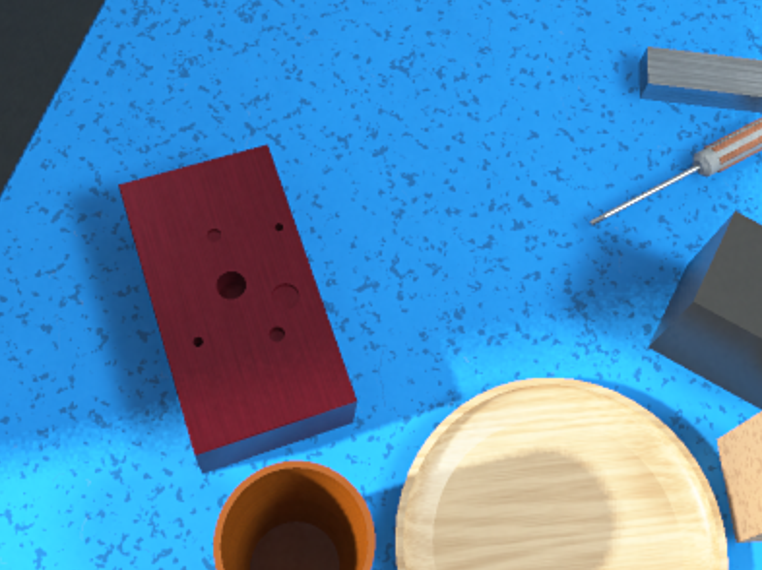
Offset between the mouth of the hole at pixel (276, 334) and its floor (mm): 6
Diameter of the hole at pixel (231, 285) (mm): 15
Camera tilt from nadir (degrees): 21
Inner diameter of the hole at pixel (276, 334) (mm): 8
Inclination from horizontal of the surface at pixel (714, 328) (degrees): 90
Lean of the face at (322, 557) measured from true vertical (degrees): 90
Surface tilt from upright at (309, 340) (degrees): 90
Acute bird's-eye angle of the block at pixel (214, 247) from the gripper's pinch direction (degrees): 70
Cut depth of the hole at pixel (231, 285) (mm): 17
